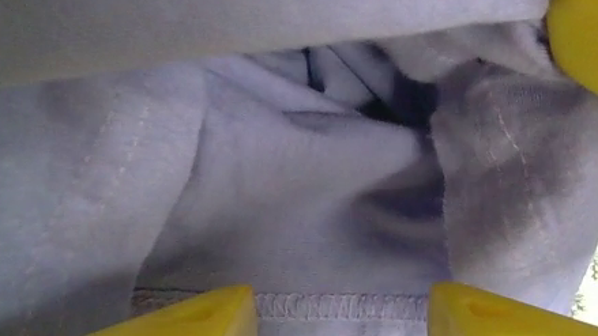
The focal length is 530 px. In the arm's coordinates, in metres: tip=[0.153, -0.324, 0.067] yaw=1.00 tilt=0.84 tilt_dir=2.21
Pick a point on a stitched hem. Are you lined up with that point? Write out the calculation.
Stitched hem: at (342, 306)
Where the gripper would land if it went straight down: (284, 302)
Error right in the picture ~ 0.016 m
Error up in the picture ~ -0.002 m
Picture right, in the arm's axes = (cos(yaw), sin(yaw)) = (cos(1.00), sin(1.00)) = (0.540, 0.841)
Picture up, in the arm's axes = (-sin(yaw), cos(yaw)) = (-0.841, 0.540)
Move = error right * picture right + error up * picture up = 0.016 * (0.540, 0.841) + (-0.002) * (-0.841, 0.540) = (0.010, 0.012) m
Goal = tip + move = (0.153, -0.324) + (0.010, 0.012) = (0.163, -0.312) m
Length of the move = sqrt(0.010**2 + 0.012**2) = 0.016 m
Lined up (within 0.02 m)? 0.016 < 0.02, so yes
